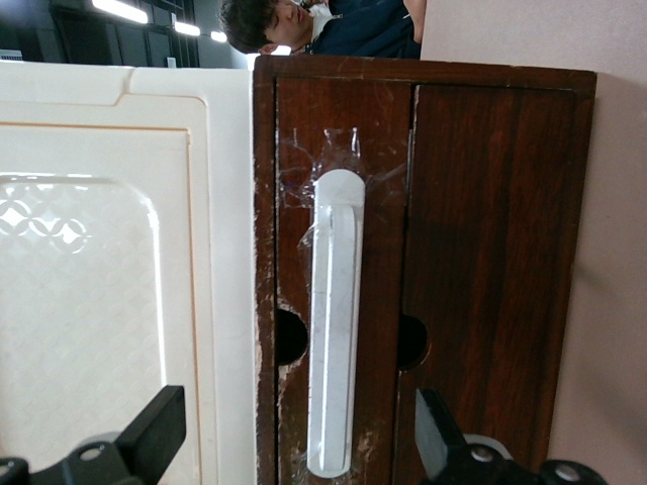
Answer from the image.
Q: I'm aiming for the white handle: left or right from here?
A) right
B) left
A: A
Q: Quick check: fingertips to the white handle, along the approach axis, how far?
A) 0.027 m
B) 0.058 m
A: B
